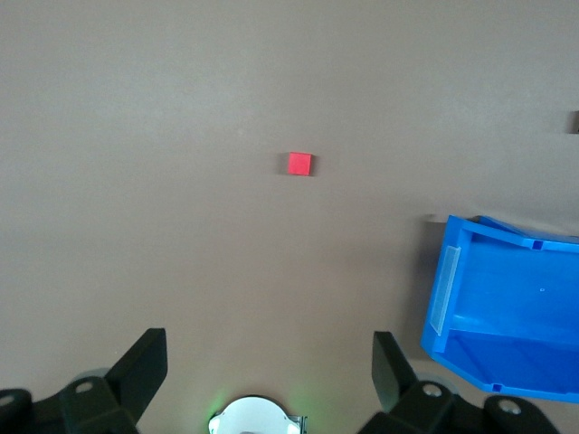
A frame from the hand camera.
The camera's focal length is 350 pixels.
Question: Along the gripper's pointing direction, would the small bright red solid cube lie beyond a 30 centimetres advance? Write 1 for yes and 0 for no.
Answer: 1

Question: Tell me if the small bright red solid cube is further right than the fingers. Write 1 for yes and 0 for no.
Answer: 1

